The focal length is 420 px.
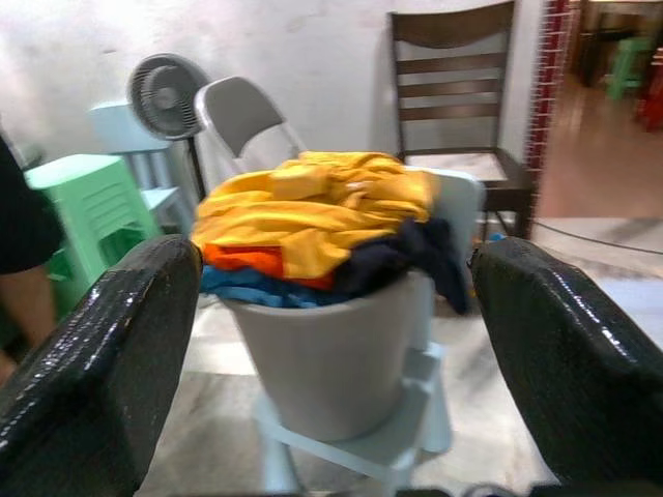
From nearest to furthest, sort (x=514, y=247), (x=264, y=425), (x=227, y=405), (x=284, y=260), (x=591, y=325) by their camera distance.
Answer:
(x=591, y=325), (x=514, y=247), (x=284, y=260), (x=264, y=425), (x=227, y=405)

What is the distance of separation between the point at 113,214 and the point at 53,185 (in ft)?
0.615

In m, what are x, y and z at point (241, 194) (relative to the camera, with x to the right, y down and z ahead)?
(-0.127, -0.073, 0.611)

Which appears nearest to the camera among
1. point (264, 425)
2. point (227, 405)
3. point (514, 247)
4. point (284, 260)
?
point (514, 247)

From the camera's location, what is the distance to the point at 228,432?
1.057m

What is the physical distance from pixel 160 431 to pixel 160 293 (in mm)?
26

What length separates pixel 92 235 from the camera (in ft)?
4.088

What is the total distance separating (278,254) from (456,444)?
0.701 metres

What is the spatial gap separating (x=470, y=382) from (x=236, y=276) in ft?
2.677

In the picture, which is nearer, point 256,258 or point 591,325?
point 591,325

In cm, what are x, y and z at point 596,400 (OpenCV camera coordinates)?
(3.9, 2.3, 6.2)

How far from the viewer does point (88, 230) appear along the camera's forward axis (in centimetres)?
123.5

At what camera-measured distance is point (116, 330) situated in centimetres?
6.3

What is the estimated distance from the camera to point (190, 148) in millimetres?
1480

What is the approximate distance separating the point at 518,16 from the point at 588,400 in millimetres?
1545

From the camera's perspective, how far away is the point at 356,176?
23.36 inches

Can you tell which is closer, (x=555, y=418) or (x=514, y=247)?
(x=555, y=418)

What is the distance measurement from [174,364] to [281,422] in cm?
71.9

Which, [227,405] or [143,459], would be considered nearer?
[143,459]

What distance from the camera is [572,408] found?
0.218 feet

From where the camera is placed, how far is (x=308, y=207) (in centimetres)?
57.1

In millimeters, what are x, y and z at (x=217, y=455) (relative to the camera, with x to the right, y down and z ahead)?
(-269, 497, 1004)

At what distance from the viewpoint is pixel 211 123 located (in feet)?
3.468
